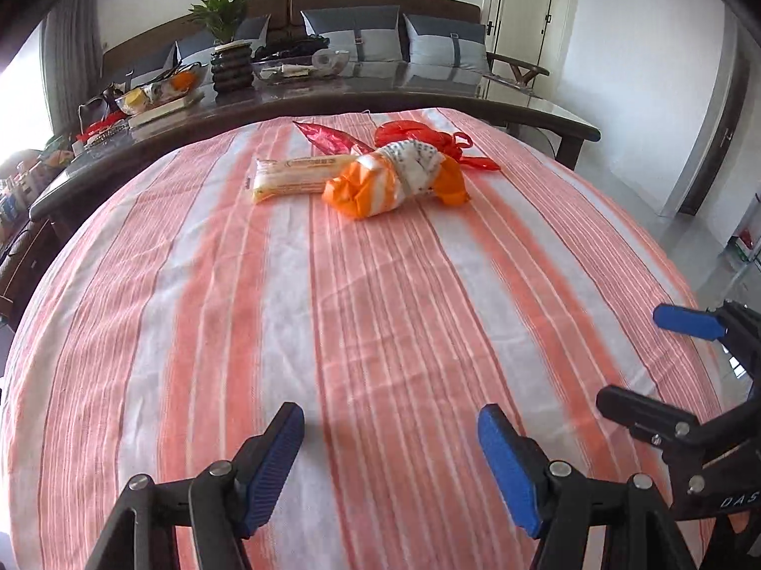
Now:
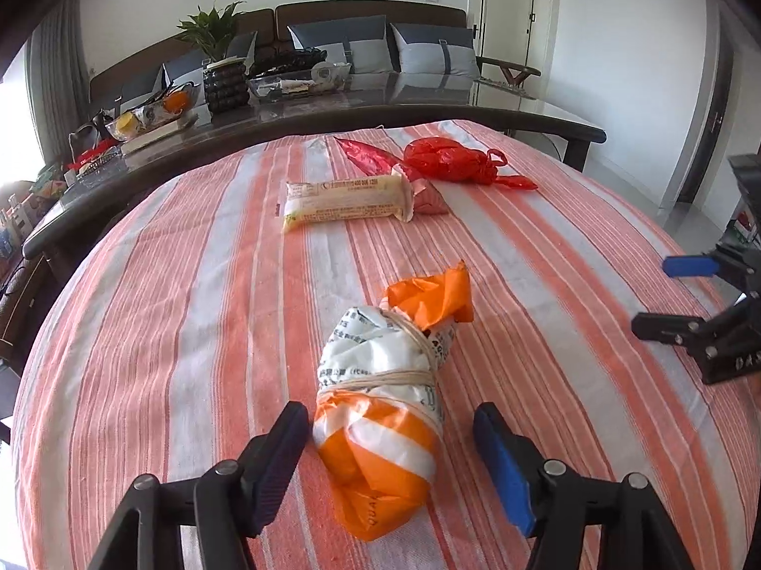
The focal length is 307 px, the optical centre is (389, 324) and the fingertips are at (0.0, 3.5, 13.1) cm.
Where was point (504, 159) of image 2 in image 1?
[470, 141]
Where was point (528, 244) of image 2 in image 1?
[479, 220]
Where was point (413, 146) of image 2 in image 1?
[383, 128]
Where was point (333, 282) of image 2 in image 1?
[286, 238]
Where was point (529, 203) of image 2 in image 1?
[490, 183]
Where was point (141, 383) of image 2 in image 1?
[122, 311]
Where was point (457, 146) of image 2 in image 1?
[424, 128]
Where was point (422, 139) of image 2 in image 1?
[394, 121]
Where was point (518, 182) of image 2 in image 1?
[482, 163]
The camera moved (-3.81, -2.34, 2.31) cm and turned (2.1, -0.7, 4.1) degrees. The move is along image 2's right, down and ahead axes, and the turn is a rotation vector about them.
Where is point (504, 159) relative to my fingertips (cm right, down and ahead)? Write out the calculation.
In image 1: (470, 141)
Lens distortion: too large to triangulate
Depth by eye ≈ 25.1 cm
Right of the camera ≈ 11.1 cm
Down from the camera ≈ -16.0 cm
Offset = (right, down, depth) − fingertips = (11.1, -16.0, 25.1) − (0.0, 3.5, 13.1) = (11.1, -19.5, 12.0) cm
Would closing now pinch that exact spot? no
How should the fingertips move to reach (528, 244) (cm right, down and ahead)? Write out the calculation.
In image 1: (479, 220)
Lens distortion: too large to triangulate
Depth by eye ≈ 20.1 cm
Right of the camera ≈ 10.1 cm
Down from the camera ≈ -5.8 cm
Offset = (right, down, depth) − fingertips = (10.1, -5.8, 20.1) − (0.0, 3.5, 13.1) = (10.1, -9.3, 7.0) cm
Would closing now pinch that exact spot? no
